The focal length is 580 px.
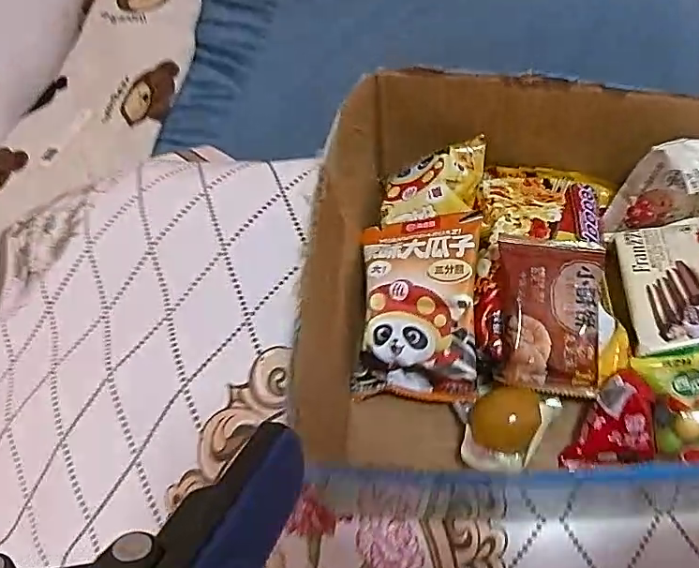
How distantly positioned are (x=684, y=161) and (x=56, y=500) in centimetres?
49.5

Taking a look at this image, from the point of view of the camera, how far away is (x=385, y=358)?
0.324m

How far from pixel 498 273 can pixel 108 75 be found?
1.075 metres

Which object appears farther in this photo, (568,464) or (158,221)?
(158,221)

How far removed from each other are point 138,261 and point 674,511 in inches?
16.05

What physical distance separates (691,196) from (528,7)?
994 mm

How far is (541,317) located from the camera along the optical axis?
1.017 ft

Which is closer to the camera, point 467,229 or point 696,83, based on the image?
point 467,229

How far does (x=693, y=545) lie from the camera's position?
0.260 m

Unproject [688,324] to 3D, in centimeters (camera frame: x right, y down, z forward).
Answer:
(20.7, 2.7, 31.1)

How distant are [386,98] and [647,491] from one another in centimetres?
28.3

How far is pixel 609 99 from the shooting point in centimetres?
33.6

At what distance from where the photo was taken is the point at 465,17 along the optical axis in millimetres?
1139

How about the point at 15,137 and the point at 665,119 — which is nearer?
the point at 665,119

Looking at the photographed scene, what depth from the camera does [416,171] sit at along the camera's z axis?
0.377 metres

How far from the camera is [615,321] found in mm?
324

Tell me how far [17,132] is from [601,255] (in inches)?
45.11

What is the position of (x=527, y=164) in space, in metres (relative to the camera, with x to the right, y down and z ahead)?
(0.125, -0.086, 0.389)

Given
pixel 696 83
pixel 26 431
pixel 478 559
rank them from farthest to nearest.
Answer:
pixel 696 83, pixel 26 431, pixel 478 559

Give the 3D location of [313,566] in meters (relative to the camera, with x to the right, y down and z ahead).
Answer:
(-0.029, 0.164, 0.311)

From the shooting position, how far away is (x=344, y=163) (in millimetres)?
335

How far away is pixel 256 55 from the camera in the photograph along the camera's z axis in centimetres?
116.0

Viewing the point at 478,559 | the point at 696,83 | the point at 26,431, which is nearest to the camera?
the point at 478,559
